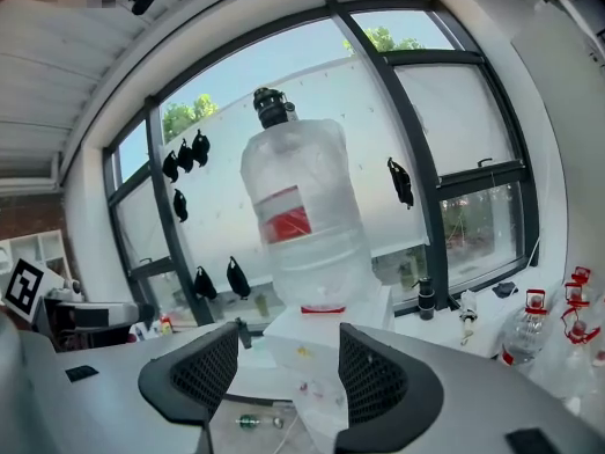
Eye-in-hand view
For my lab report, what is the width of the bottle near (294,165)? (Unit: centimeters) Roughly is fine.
22 cm
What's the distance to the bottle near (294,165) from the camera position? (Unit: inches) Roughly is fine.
13 in
